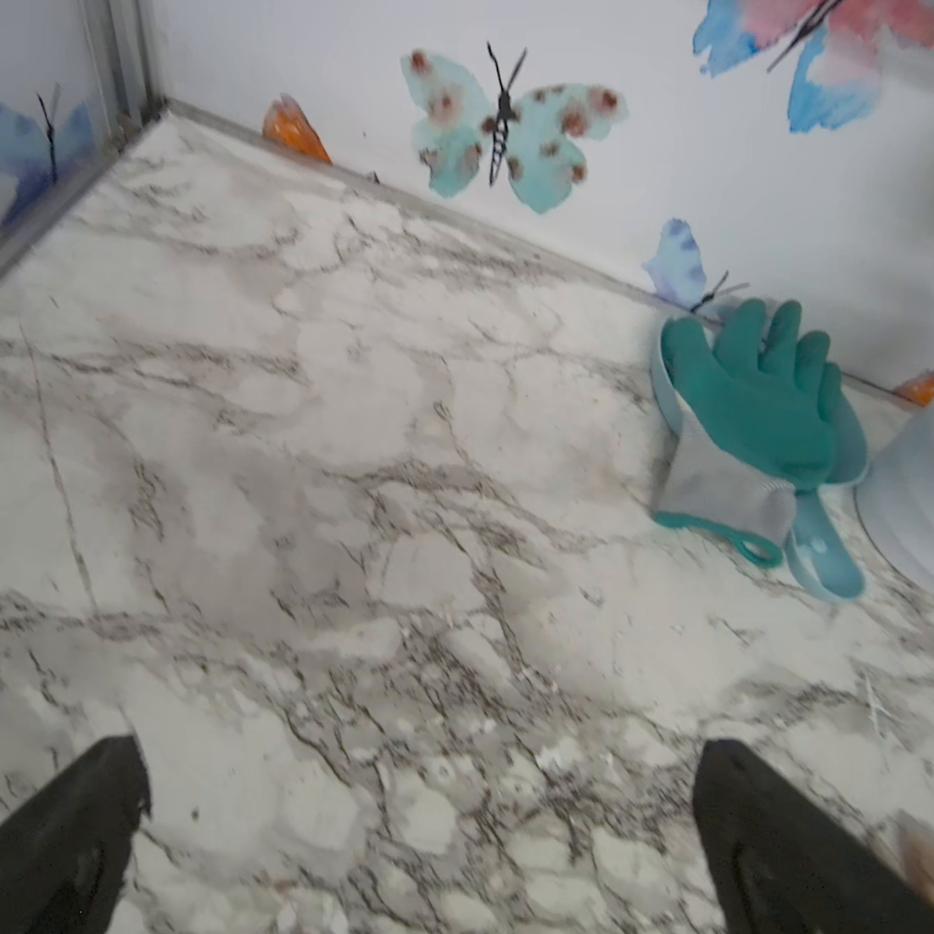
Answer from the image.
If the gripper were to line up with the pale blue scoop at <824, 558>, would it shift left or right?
Right
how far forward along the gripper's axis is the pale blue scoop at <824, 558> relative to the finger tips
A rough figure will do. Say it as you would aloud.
Seventeen centimetres
